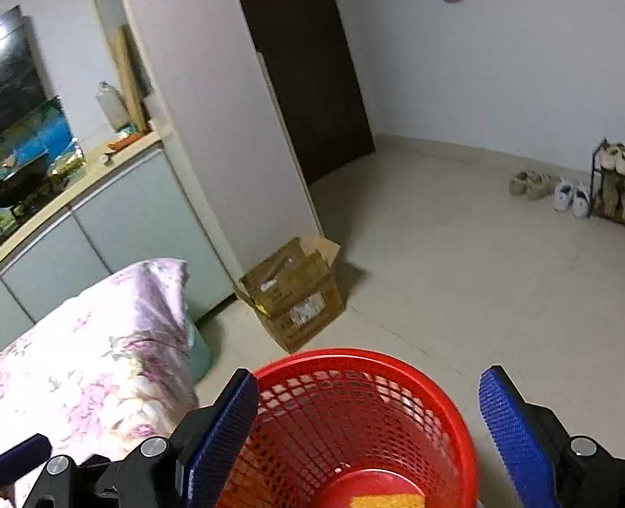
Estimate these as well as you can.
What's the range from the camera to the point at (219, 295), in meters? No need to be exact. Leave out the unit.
1.48
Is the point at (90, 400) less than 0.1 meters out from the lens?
No.
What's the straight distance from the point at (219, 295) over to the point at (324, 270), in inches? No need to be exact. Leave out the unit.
21
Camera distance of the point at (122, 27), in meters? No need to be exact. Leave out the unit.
0.91
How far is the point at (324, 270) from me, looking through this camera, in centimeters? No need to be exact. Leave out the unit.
117
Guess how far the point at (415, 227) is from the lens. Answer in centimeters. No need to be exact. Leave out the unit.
154
